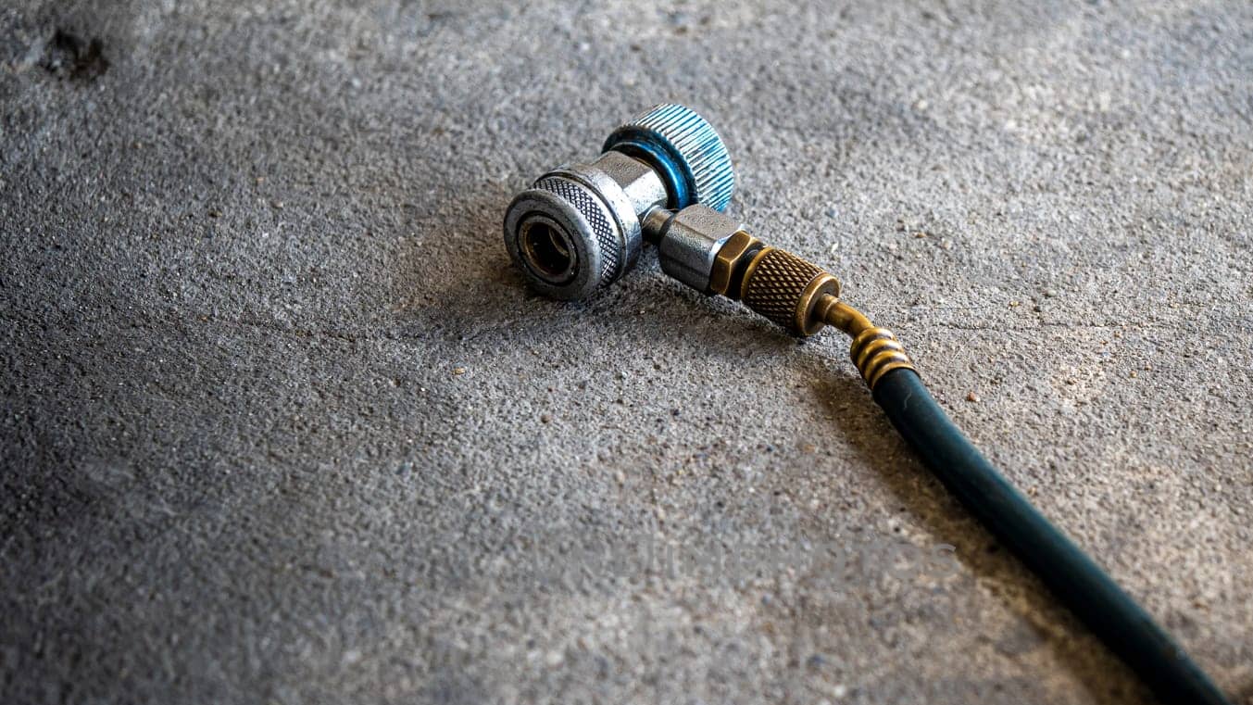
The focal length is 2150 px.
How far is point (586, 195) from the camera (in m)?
0.525
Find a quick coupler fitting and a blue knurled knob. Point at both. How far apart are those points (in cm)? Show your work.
Quick coupler fitting: pixel (614, 202), depth ≈ 52.9 cm
Blue knurled knob: pixel (679, 155), depth ≈ 54.0 cm
Gap across the image ≈ 2.1 cm
Depth gap = 54.0 - 52.9 = 1.1 cm
Total distance = √(gap across the image² + depth gap²) = √(2.1² + 1.1²) = 2.4 cm
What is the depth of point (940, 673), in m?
0.440
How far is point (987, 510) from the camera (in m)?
0.461
